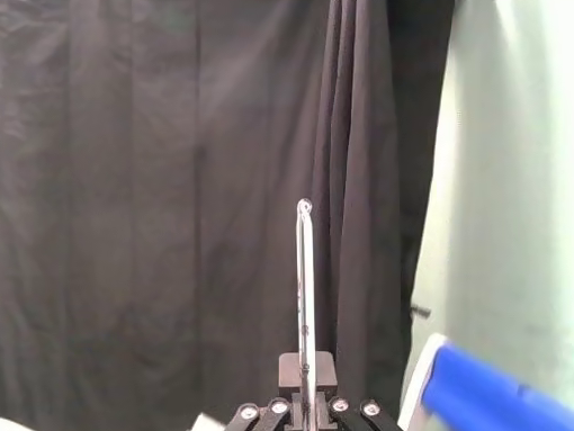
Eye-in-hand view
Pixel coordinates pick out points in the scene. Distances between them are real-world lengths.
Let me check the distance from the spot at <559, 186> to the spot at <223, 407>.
Roughly 95.5 cm
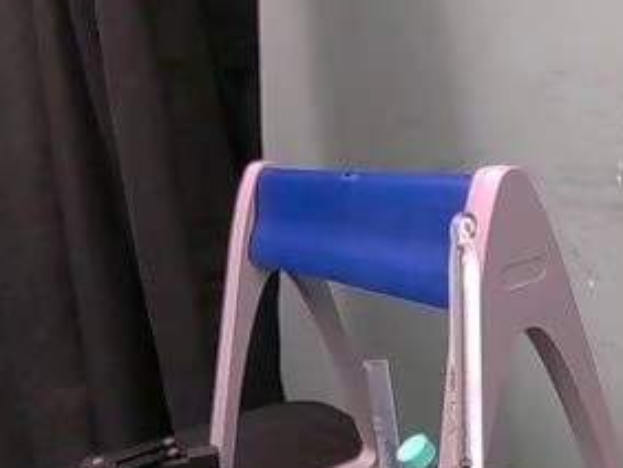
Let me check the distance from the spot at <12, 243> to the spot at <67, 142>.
Roughly 21.4 cm
